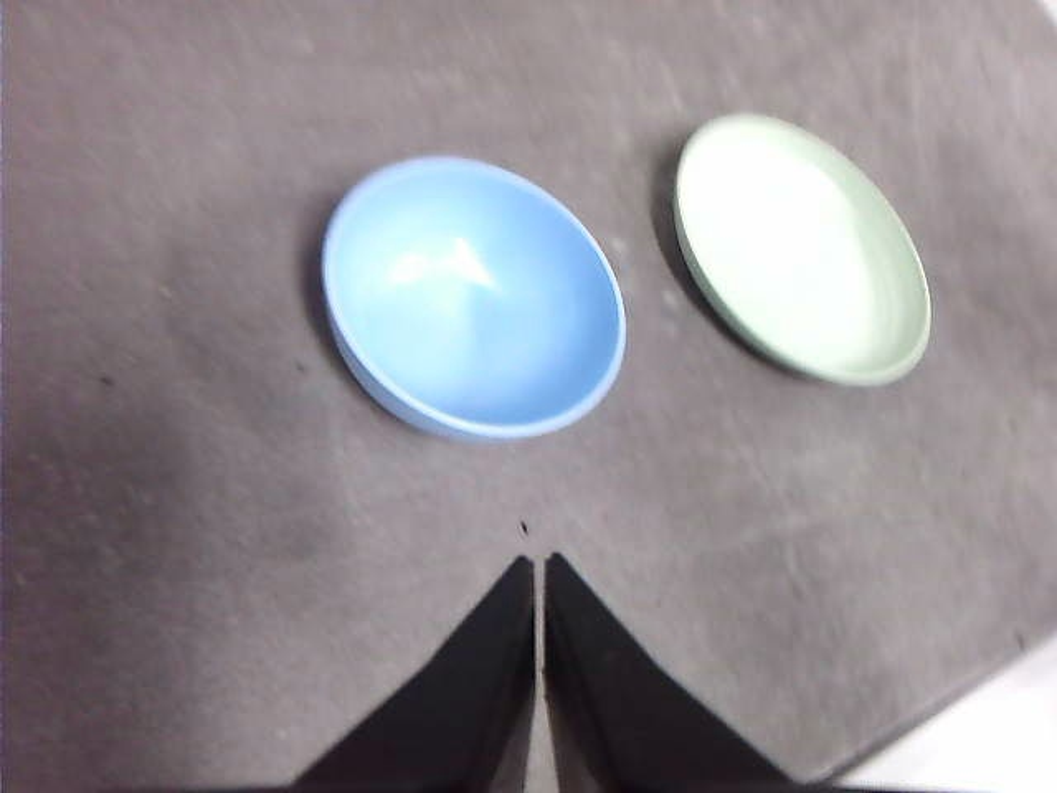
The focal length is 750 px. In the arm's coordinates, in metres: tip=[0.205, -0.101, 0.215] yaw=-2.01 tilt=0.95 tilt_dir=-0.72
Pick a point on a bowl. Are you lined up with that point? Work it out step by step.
Bowl: at (476, 299)
Going straight down, the gripper lands at: (348, 732)
Gap right in the picture ≈ 0.035 m
Gap up in the picture ≈ 0.202 m
Picture right, in the arm's axes = (cos(yaw), sin(yaw)) = (cos(-2.01), sin(-2.01)) = (-0.425, -0.905)
Picture up, in the arm's axes = (-sin(yaw), cos(yaw)) = (0.905, -0.425)
Move = gap right × picture right + gap up × picture up = 0.035 × (-0.425, -0.905) + 0.202 × (0.905, -0.425) = (0.168, -0.118) m
Target = tip + move = (0.205, -0.101) + (0.168, -0.118) = (0.373, -0.219) m
Distance to move = √(0.168² + (-0.118)²) = 0.205 m
Lined up (within 0.02 m)? 0.205 ≥ 0.02, so no
